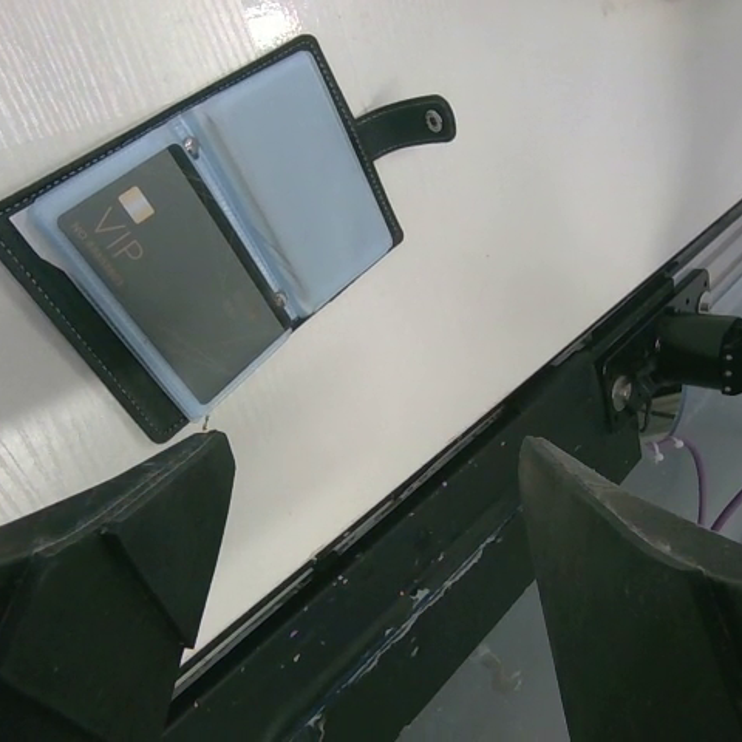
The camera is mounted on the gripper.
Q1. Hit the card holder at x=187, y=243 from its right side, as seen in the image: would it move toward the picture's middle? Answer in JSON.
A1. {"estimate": "no"}

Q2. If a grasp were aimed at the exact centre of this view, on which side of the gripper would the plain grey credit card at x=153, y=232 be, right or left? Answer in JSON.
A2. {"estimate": "left"}

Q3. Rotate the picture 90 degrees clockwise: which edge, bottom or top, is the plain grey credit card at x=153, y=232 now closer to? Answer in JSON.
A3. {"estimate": "top"}

